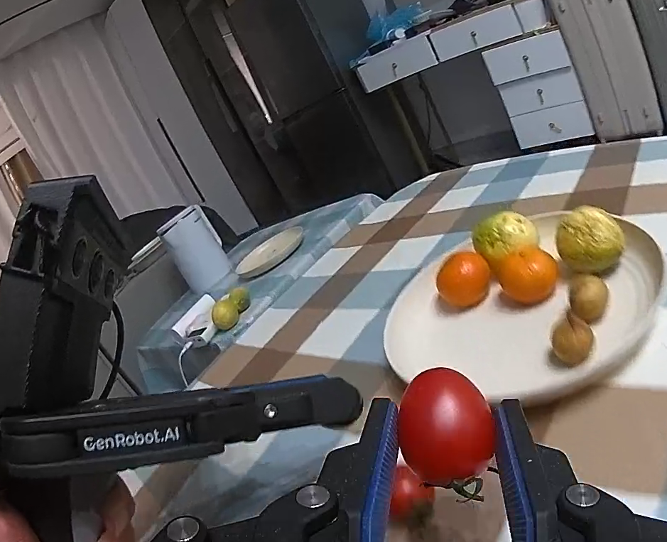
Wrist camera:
Operator: Estimate how far the small plate located at [272, 251] lies from the white appliance located at [194, 249] in the physical scene. I need it in metres. Return JSON.
Robot: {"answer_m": 0.3}
Operator: Is it the spot at [242, 207] or the white appliance located at [194, 249] that's closer to the camera? Return JSON.
Robot: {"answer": "white appliance located at [194, 249]"}
Operator: Between the small plate located at [272, 251] and the red tomato located at [446, 425], which is at greater depth? Return JSON.
Robot: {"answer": "small plate"}
Operator: Estimate depth: the spot at [243, 38]. I need it in metres. Return JSON.
Robot: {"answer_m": 2.2}
Operator: Between the red tomato located at [446, 425] and the spot at [254, 75], how far is it? I need it in metres. Return JSON.
Robot: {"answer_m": 2.6}
Operator: More than 3 metres between the camera and the spot at [362, 11]? Return JSON.
Robot: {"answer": false}
Operator: What distance separates the spot at [254, 75] from the camera? I need it in metres. Return JSON.
Robot: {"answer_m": 2.4}
Operator: The spot at [322, 366] is how far from the camera? I need it in metres. Return JSON.
Robot: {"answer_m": 0.4}
